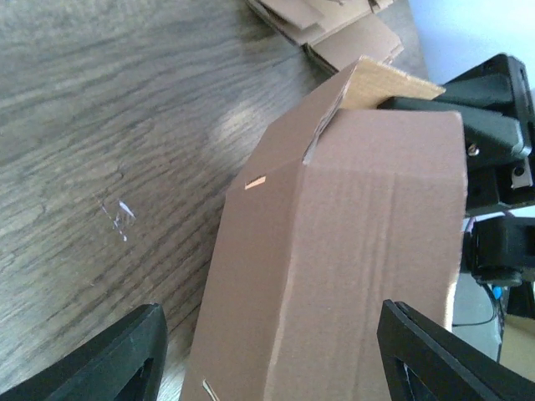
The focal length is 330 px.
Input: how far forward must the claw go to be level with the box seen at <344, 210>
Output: Approximately 0.038 meters.
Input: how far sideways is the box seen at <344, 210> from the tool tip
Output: Best guess: 0.027 meters to the right.
